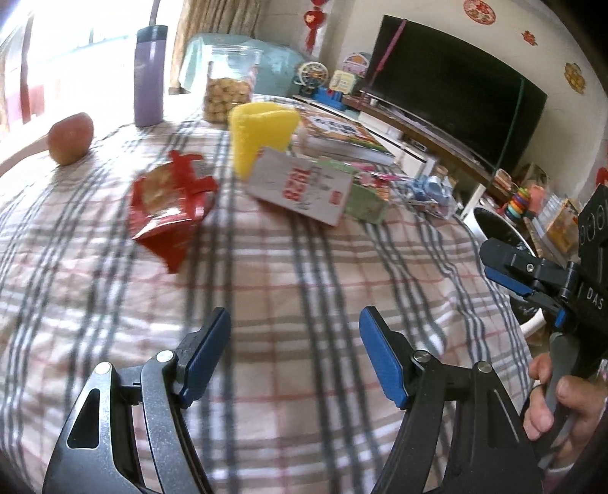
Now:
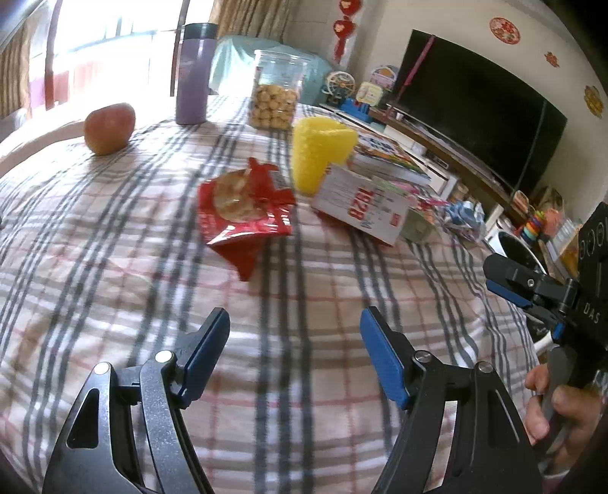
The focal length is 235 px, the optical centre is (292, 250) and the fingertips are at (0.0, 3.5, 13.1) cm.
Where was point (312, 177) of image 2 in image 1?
[247, 162]
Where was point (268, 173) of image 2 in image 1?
[190, 163]
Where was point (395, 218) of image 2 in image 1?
[335, 196]
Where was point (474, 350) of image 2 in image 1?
[441, 338]
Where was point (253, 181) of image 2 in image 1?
[175, 173]
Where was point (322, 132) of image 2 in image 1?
[253, 115]
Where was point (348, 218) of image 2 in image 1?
[283, 200]
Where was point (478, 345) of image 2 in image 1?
[446, 333]
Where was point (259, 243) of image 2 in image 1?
[186, 234]
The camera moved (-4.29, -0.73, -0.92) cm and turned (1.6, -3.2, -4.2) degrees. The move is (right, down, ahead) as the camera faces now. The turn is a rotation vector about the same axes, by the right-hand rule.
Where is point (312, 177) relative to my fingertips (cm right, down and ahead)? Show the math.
Match in image 1: (247, 162)
Lens distortion: small
Without the rotation = (247, 162) rotated by (-1.6, 3.2, 4.2) degrees = (267, 168)
Shift in x = 267 - 312 = -45 px
Pixels from centre = 267 - 292 = -25 px
Depth = (focal length × move right - pixels from centre × move ahead) / shift = (235 × (-4.29) - (-25) × (-0.92)) / (-45) = (-1008.15 - 23) / (-45) = -1031.15 / (-45) = 22.9 cm
Right of the camera ≈ 2.0 cm
Down from the camera ≈ -7.4 cm
From the fingertips = (right, down, depth) - fingertips = (2.0, -7.4, 22.9) - (0.0, 3.5, 13.1) = (2.0, -10.9, 9.8) cm
Would the fingertips close on that exact spot? no
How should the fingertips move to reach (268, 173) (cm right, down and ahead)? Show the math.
Match in image 1: (190, 163)
Lens distortion: too large to triangulate
Depth ≈ 16.5 cm
Right of the camera ≈ -1.7 cm
Down from the camera ≈ -5.6 cm
From the fingertips = (right, down, depth) - fingertips = (-1.7, -5.6, 16.5) - (0.0, 3.5, 13.1) = (-1.7, -9.1, 3.4) cm
Would the fingertips close on that exact spot? no
